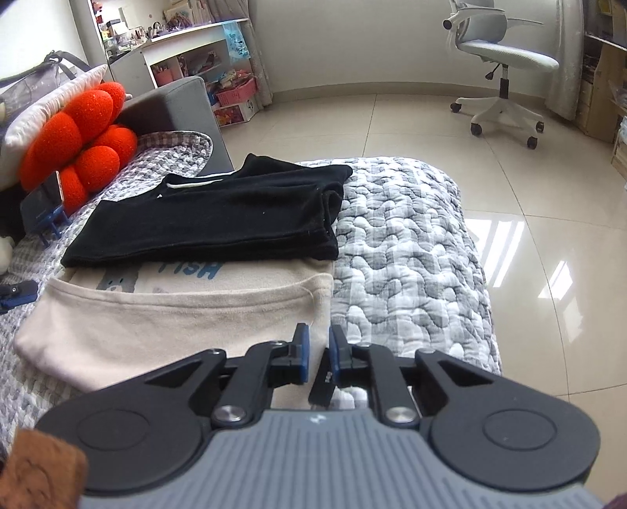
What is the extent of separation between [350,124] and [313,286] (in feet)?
4.82

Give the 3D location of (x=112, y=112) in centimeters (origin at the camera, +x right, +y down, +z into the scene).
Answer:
(-51.6, -37.7, 53.9)

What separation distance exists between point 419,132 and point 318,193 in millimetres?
1265

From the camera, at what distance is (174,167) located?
1.986 ft

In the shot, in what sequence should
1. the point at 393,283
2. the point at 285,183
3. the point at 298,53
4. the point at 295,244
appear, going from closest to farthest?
the point at 393,283 → the point at 295,244 → the point at 285,183 → the point at 298,53

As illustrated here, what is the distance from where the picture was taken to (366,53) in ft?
5.19

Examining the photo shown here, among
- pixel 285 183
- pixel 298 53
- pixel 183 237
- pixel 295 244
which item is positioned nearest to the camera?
pixel 295 244

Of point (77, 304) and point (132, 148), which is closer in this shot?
point (77, 304)

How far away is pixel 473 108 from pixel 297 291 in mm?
1718

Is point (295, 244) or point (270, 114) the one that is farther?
point (270, 114)

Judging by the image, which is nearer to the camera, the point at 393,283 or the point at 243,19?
the point at 393,283

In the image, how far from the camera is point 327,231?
0.24 meters

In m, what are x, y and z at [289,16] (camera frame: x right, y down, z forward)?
(-0.176, -1.649, 1.454)

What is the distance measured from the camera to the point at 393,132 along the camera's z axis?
1299 millimetres

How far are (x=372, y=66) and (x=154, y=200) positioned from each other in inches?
74.31

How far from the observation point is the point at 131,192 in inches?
17.39

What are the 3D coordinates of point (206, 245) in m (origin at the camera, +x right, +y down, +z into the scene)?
(-0.100, -0.013, 0.256)

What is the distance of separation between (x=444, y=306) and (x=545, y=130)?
1776 mm

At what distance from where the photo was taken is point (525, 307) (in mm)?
570

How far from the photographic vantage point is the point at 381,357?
0.09m

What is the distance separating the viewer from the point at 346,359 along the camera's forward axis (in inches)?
3.69

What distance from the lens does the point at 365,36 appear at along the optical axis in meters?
1.48

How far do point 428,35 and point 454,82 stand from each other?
376 millimetres
